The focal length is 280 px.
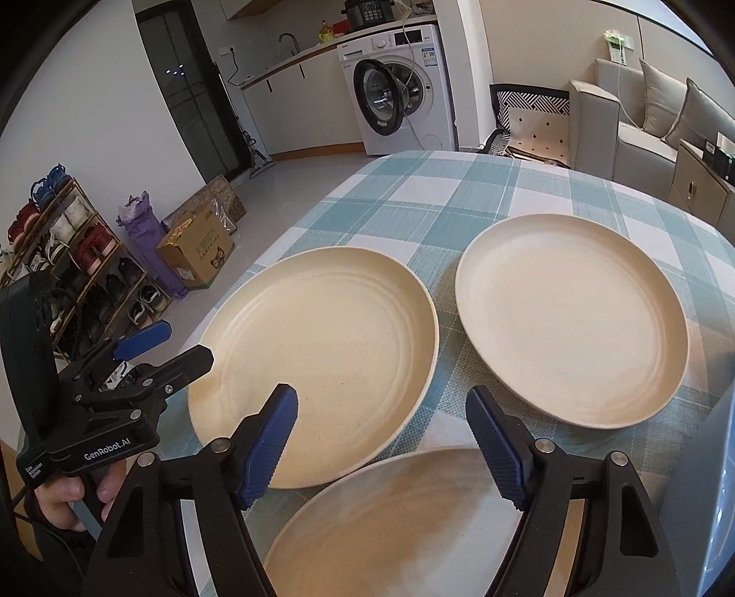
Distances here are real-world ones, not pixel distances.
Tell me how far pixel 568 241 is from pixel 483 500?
0.223 m

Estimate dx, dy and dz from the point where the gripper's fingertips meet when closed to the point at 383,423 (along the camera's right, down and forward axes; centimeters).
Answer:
(0.1, 2.5, 2.8)

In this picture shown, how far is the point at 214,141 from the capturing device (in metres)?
1.729

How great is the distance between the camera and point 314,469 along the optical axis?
0.144m

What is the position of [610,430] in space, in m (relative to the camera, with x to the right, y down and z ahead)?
(0.144, 0.070, 0.121)

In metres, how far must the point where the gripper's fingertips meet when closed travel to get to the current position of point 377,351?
0.066

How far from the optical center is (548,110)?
1.186 meters

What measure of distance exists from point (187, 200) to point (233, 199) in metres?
0.307

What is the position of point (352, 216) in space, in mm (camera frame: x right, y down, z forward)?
(-34, -122, 325)

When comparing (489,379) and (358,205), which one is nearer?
(489,379)

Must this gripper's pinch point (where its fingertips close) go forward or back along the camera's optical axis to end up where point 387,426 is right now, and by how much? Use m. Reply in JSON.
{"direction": "forward", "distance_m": 0.022}

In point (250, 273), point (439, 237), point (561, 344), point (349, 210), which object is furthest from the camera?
point (349, 210)

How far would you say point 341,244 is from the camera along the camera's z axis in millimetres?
292

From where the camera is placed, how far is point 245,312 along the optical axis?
9.37 inches

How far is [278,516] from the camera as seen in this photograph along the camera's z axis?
13.6 centimetres

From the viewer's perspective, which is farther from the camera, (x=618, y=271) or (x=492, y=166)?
(x=492, y=166)

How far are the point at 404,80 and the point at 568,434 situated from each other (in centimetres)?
164.3

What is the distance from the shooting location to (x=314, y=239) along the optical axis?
312 mm

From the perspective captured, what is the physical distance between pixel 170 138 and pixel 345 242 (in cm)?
162.9

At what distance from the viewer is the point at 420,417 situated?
6.42 inches

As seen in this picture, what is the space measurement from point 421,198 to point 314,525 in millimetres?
338

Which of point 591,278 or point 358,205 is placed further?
point 358,205

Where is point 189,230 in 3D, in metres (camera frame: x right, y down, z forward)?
(-0.836, -0.386, 0.985)

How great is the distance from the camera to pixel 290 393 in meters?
0.102

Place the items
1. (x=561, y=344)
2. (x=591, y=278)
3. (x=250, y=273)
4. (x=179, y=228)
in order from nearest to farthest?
(x=561, y=344) < (x=591, y=278) < (x=250, y=273) < (x=179, y=228)

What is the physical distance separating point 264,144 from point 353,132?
1042 millimetres

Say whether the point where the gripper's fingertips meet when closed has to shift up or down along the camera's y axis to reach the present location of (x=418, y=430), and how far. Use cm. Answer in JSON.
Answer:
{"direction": "down", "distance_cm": 3.1}
